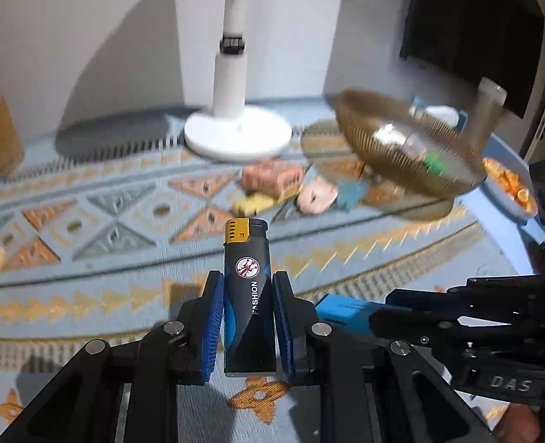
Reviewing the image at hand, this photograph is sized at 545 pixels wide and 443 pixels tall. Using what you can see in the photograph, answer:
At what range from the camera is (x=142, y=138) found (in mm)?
338

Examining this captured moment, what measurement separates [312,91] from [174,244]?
1.329 ft

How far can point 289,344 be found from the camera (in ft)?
0.256

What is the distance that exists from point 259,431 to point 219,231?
0.176 m

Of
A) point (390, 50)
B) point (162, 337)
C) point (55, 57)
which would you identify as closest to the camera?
point (162, 337)

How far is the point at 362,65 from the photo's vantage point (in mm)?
451

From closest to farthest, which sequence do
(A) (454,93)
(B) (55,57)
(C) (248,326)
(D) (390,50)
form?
(C) (248,326) → (B) (55,57) → (D) (390,50) → (A) (454,93)

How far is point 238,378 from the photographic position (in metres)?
0.154

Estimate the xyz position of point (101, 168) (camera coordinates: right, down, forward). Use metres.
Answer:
(-0.221, -0.068, 0.281)

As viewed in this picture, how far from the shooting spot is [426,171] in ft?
0.808

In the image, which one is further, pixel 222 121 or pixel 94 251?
pixel 222 121

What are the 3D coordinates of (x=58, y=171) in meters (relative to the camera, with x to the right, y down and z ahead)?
(-0.293, -0.068, 0.266)

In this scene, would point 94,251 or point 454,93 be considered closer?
point 94,251

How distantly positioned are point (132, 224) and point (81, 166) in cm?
15.3

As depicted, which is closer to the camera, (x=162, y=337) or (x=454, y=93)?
(x=162, y=337)

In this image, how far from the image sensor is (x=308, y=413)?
0.466 ft

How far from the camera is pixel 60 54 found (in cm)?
23.7

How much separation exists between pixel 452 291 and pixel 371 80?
50.2 centimetres

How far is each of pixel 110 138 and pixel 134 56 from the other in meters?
0.137

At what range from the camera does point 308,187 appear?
289 millimetres

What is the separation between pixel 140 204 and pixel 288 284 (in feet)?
0.676

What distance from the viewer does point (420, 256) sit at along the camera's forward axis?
10.00 inches

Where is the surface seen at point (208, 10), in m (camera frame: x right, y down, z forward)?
(-0.089, -0.321, 0.292)
